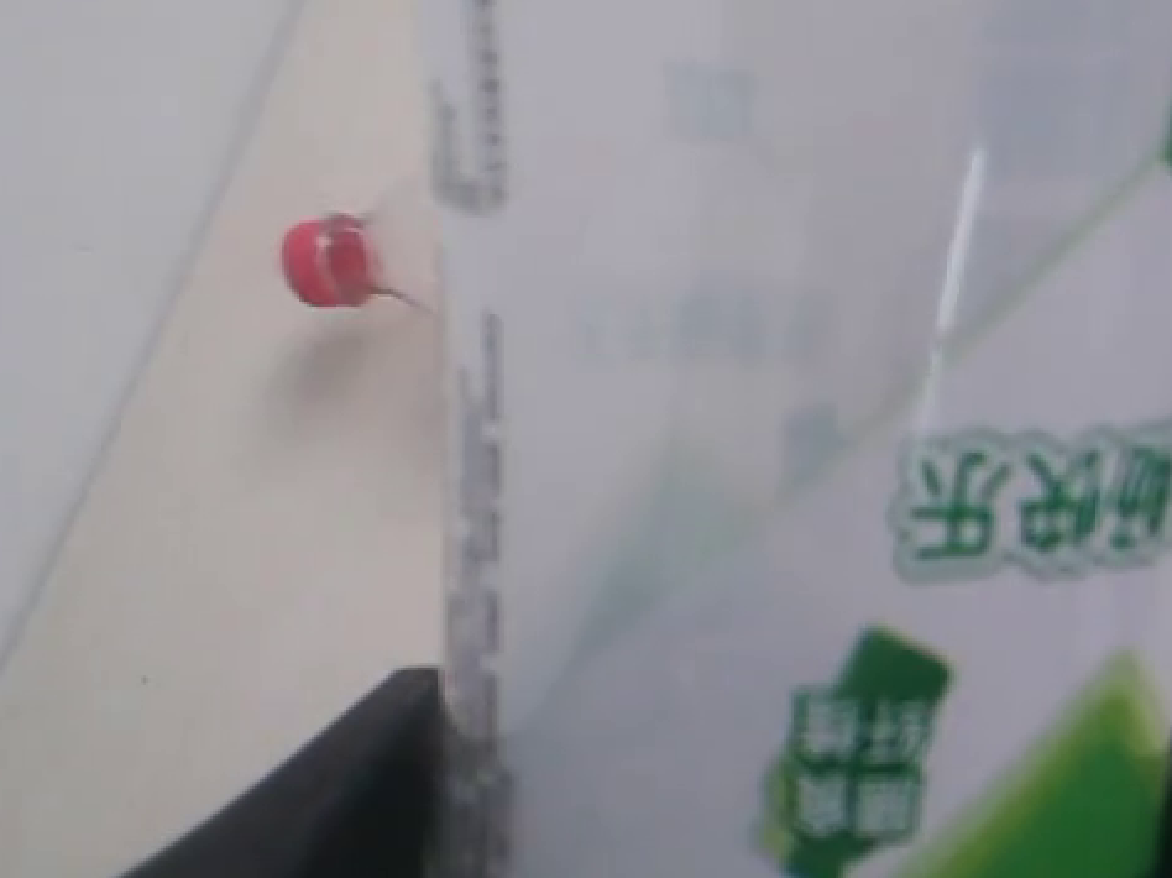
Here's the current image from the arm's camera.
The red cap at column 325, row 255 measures 2.9 centimetres across.
